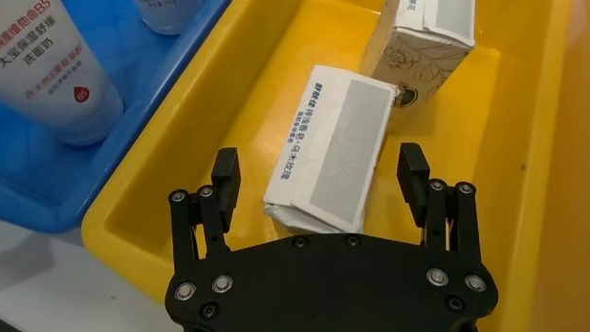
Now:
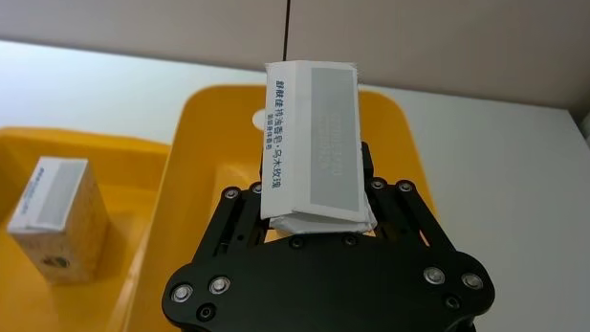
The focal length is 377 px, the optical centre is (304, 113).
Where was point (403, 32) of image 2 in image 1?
out of view
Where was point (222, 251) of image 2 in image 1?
on the gripper
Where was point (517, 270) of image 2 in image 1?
out of view
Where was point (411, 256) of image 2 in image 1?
on the gripper
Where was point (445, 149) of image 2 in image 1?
out of view
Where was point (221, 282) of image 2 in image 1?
on the gripper
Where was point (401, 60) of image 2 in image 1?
out of view
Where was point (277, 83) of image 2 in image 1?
moved
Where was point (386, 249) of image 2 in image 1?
on the gripper
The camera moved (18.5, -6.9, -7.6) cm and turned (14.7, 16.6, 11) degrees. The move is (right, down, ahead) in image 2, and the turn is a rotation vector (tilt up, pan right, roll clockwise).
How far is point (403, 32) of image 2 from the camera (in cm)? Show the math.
Same point in image 1: out of view, so can't triangulate
Depth by eye ~ 45.0 cm
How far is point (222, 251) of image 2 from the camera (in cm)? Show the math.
Same point in image 1: it moves with the camera, so can't triangulate
Depth by eye ~ 13.1 cm
